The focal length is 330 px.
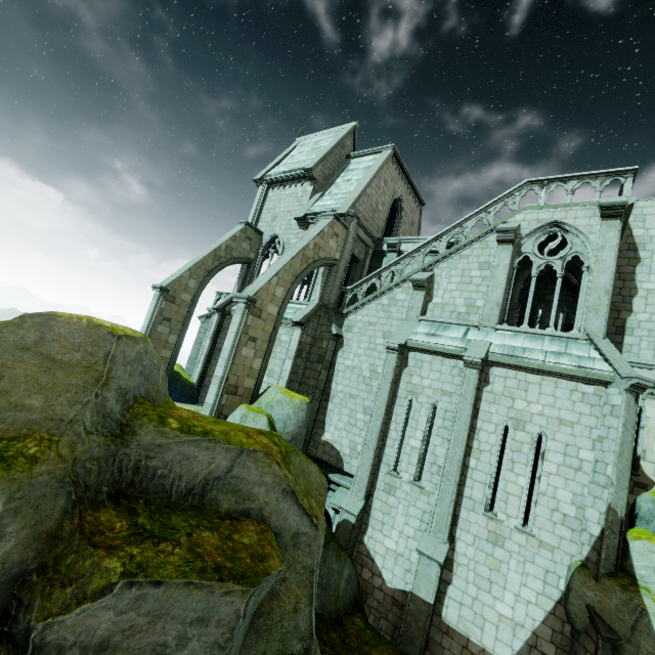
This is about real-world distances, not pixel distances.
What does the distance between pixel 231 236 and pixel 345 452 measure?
14185mm

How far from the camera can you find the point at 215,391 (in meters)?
12.7

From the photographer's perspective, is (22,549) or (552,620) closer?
(22,549)

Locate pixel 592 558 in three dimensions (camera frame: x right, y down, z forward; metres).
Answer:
(7.17, 6.25, 8.88)

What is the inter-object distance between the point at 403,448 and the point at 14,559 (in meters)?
11.3

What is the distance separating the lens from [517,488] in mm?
10430

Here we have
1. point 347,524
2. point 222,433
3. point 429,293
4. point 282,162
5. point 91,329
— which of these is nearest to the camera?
point 91,329

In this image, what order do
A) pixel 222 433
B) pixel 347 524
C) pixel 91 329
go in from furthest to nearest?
pixel 347 524
pixel 222 433
pixel 91 329

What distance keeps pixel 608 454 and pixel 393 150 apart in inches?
754

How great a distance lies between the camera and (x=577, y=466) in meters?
9.79

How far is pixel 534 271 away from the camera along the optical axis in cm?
1280

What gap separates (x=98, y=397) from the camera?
17.1 feet

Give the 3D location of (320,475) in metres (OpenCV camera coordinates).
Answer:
(-0.17, 3.73, 8.26)

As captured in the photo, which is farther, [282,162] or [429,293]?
[282,162]

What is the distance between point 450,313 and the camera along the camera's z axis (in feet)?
46.6

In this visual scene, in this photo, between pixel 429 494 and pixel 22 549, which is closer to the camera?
pixel 22 549

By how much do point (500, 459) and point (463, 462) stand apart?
8735mm

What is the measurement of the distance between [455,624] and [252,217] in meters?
22.8

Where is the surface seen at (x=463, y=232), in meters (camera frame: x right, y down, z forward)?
(6.16, -4.30, 14.88)

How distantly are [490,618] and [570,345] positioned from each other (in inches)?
348

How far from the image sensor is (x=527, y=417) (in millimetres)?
10812

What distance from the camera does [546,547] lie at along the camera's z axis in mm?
9672

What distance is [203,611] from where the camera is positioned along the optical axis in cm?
410
